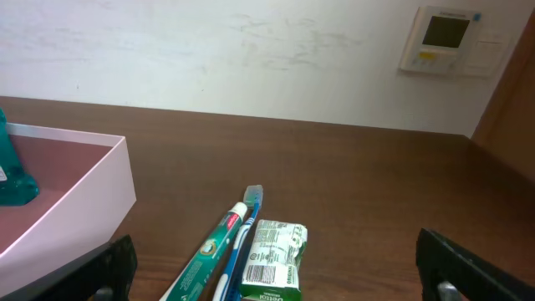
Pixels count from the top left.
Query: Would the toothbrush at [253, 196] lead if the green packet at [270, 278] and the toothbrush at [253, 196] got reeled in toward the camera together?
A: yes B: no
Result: B: no
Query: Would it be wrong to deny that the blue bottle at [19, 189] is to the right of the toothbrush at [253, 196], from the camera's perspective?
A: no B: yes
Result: A: no
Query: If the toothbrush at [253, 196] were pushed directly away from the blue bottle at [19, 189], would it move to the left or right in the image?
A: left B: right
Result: B: right
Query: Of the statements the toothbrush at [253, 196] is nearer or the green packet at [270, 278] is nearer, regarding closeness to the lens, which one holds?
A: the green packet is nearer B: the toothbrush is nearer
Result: A: the green packet is nearer
